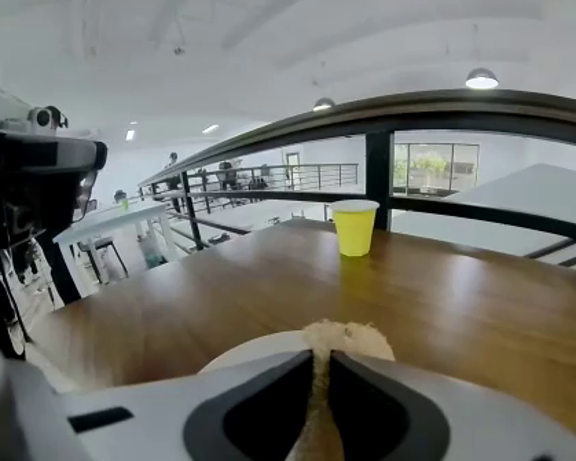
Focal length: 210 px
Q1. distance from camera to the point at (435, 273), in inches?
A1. 9.0 inches.

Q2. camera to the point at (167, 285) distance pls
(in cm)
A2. 28.3 centimeters.

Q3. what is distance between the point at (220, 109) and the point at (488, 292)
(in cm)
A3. 579.7 centimeters.

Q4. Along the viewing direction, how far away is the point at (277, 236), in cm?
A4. 45.6 centimeters.

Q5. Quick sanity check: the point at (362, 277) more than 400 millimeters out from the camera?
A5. No.

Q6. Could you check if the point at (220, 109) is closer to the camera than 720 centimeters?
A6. Yes.

